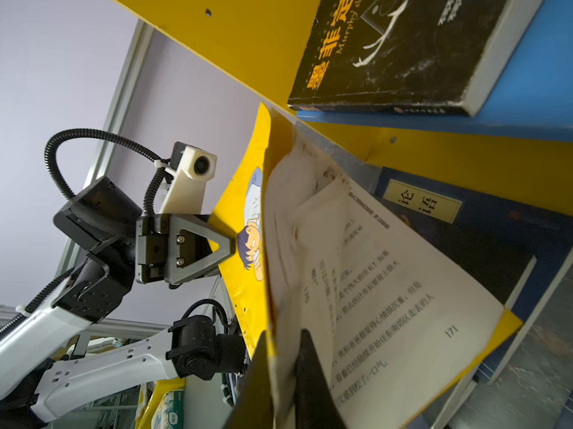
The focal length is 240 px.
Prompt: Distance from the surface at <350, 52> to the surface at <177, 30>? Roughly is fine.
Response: around 16 centimeters

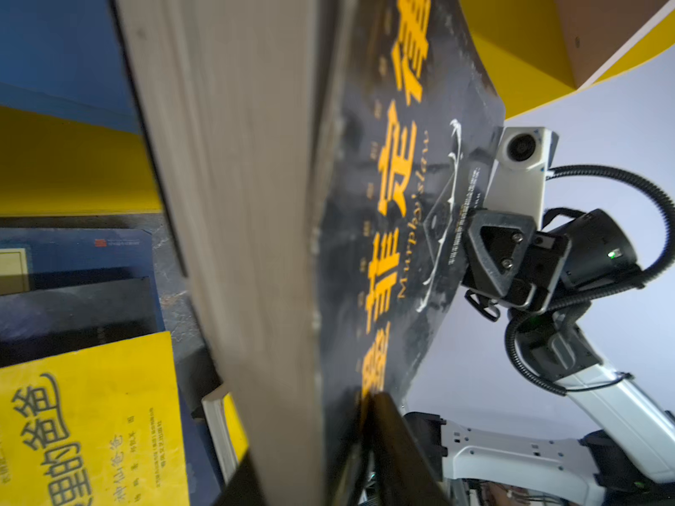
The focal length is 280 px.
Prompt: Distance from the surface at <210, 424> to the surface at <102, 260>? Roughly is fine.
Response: around 16 centimeters

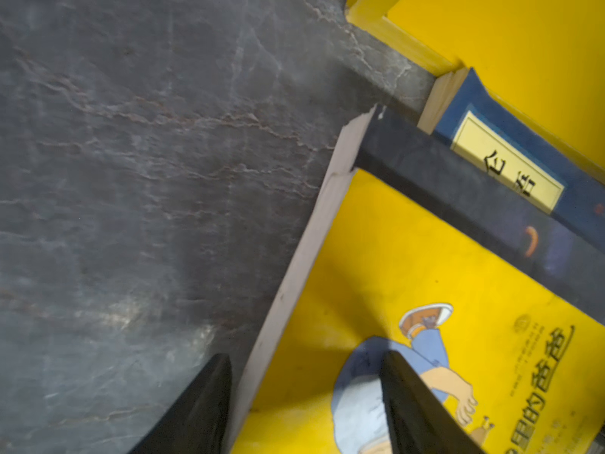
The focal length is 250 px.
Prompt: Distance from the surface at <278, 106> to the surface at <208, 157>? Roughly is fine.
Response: around 4 centimeters

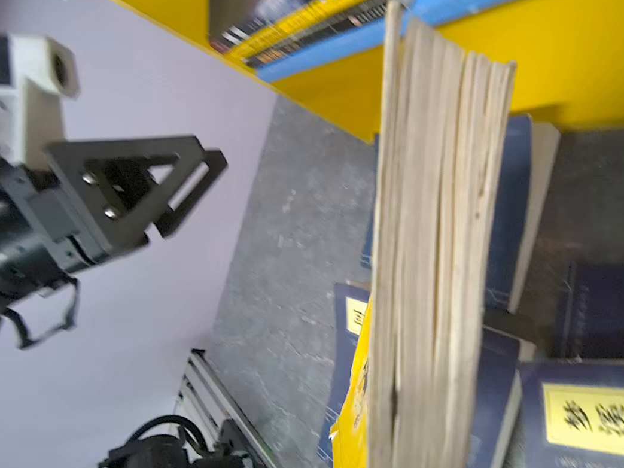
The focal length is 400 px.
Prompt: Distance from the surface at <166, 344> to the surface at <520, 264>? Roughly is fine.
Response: around 67 centimeters

